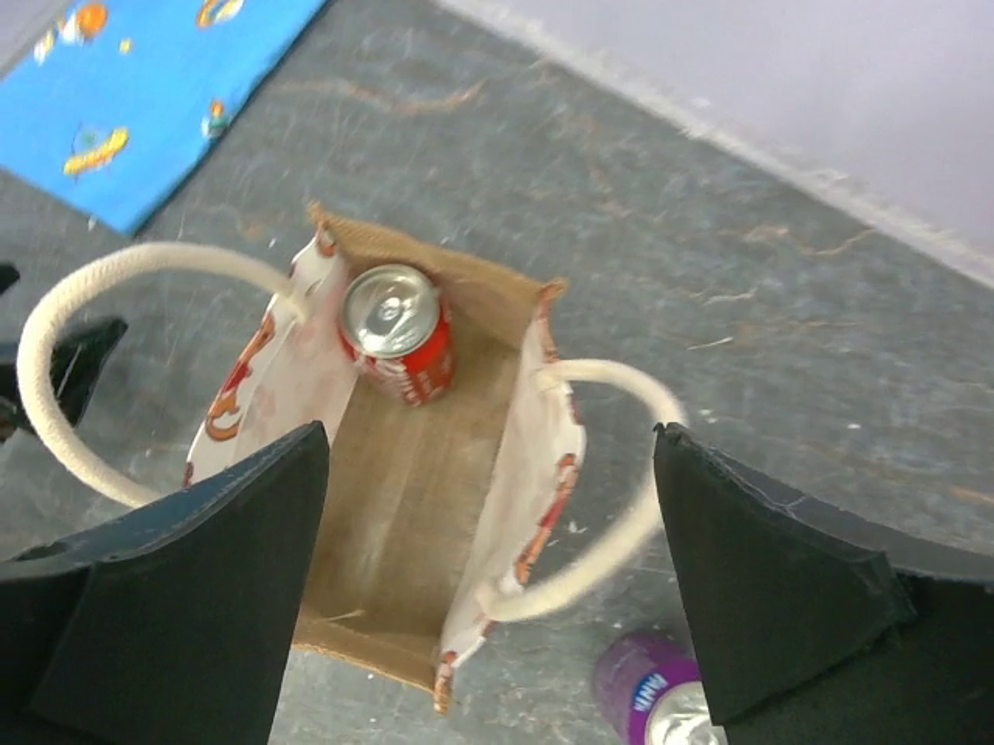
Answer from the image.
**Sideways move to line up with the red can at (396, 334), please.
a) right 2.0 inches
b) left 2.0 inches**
b

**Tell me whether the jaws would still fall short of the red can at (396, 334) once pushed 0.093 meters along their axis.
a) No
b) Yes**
b

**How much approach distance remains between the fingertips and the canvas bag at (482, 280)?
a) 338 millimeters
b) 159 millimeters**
b

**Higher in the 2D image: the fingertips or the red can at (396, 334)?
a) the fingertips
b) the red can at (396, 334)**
b

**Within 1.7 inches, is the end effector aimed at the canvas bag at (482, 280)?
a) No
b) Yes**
a

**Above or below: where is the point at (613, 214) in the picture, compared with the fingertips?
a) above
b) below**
a

